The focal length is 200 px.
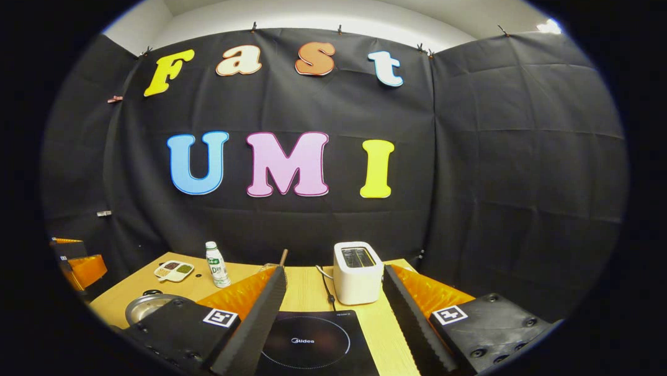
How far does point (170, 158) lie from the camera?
719 mm

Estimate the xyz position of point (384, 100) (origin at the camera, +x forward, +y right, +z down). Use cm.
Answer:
(95.3, 27.4, -53.0)

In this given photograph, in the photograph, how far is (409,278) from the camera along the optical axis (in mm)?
115

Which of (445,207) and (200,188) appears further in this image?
(445,207)

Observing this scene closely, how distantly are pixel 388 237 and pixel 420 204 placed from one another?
27.7 centimetres

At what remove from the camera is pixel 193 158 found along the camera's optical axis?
2.521 feet

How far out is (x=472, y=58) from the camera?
73.1cm

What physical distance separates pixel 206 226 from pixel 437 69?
1.755 metres

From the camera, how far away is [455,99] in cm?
90.9

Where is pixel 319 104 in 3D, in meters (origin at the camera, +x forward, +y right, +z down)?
(0.882, -0.069, -0.452)

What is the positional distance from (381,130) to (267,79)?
2.122ft

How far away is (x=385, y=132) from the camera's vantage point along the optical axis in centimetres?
97.1

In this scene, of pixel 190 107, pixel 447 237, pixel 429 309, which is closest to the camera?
pixel 429 309

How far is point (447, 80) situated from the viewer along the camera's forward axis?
0.934 metres

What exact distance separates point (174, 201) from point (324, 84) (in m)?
1.003

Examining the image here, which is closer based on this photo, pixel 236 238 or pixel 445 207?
pixel 236 238

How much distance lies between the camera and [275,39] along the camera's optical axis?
2.540 ft

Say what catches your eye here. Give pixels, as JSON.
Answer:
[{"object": "flat black induction cooktop", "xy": [313, 345]}]
